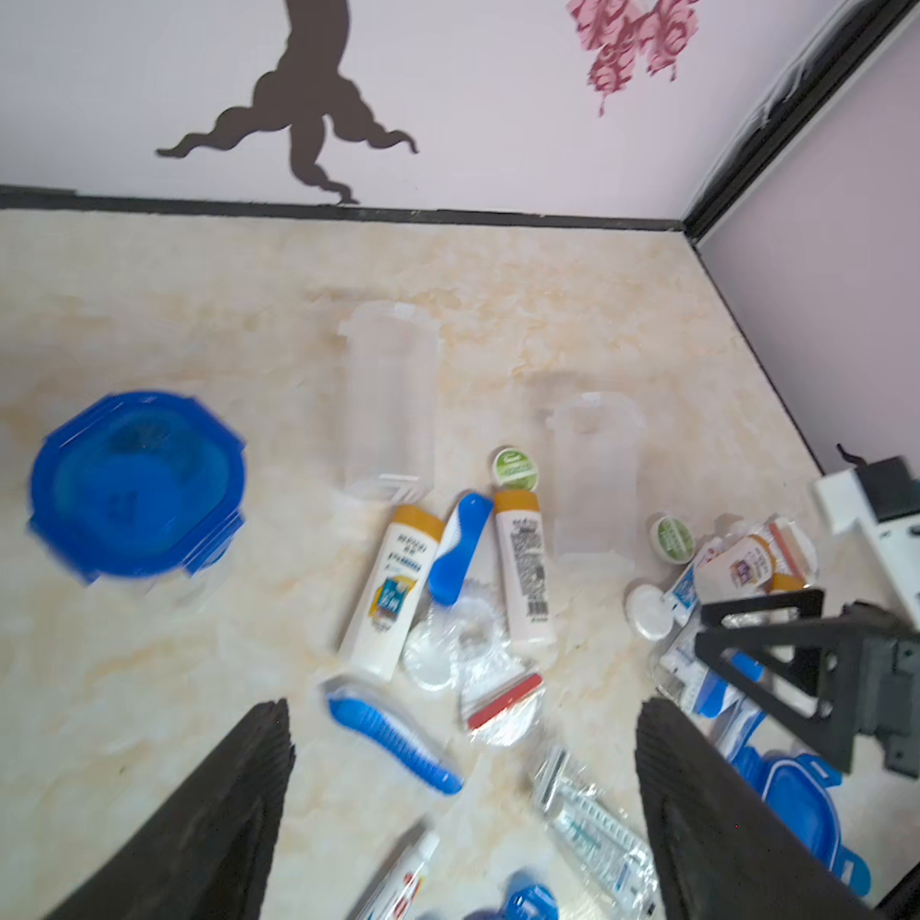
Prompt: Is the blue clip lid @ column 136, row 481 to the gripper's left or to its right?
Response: That's left.

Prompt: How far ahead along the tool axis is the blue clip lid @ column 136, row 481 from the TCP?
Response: 13.9 centimetres in the pointing direction.

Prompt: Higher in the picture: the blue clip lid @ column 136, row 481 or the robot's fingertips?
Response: The blue clip lid @ column 136, row 481 is higher in the picture.

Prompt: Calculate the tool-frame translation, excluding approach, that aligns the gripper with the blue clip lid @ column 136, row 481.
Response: Move the gripper 14.6 centimetres to the left and 3.3 centimetres down.

